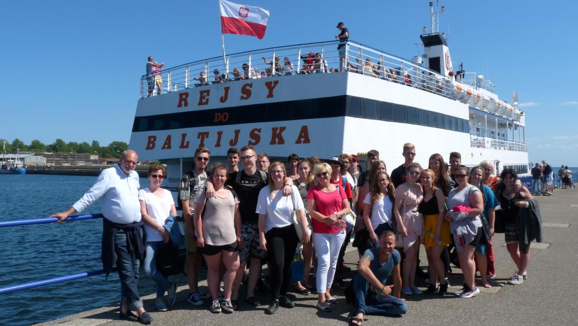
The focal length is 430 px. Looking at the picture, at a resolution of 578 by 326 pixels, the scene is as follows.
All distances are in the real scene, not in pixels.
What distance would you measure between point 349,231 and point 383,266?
130 centimetres

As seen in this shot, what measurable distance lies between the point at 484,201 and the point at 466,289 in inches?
47.2

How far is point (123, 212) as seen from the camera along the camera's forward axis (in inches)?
174

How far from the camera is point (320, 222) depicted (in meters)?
4.99

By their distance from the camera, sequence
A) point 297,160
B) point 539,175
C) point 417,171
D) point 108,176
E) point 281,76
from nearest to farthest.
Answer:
1. point 108,176
2. point 417,171
3. point 297,160
4. point 281,76
5. point 539,175

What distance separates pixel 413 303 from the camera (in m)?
5.19

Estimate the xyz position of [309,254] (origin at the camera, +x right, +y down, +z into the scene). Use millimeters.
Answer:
(272, 1212, 5619)

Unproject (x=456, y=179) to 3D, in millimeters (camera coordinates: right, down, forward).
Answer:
(2172, 218, 5524)

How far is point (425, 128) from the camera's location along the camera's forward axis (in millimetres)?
15025

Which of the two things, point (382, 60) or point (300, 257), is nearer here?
point (300, 257)

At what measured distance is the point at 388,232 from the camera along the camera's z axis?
472 cm

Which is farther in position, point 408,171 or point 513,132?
point 513,132

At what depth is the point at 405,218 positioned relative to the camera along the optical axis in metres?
5.41

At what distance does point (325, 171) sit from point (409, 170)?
118 centimetres

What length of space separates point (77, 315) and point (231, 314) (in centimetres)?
171

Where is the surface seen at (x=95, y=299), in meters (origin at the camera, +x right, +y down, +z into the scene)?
(-4.13, 2.91, 9.06)

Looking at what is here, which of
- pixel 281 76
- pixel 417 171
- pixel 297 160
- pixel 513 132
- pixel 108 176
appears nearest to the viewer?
pixel 108 176

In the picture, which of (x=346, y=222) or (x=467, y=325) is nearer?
(x=467, y=325)

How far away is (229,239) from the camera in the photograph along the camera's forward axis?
4.82 meters

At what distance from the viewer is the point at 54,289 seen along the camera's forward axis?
384 inches

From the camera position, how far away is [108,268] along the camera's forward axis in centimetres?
442

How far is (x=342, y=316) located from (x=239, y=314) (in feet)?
3.75

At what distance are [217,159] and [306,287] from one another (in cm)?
928
